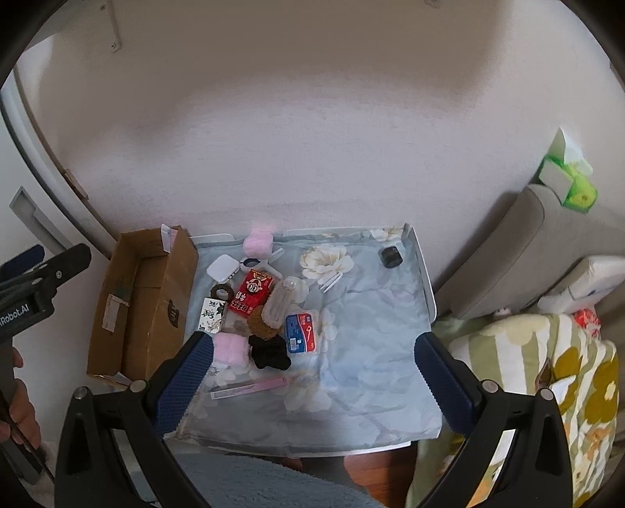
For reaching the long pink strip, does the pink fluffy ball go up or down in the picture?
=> down
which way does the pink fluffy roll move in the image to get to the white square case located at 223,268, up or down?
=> up
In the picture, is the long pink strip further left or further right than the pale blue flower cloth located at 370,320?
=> left
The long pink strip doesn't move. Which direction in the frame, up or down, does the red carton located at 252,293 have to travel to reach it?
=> down
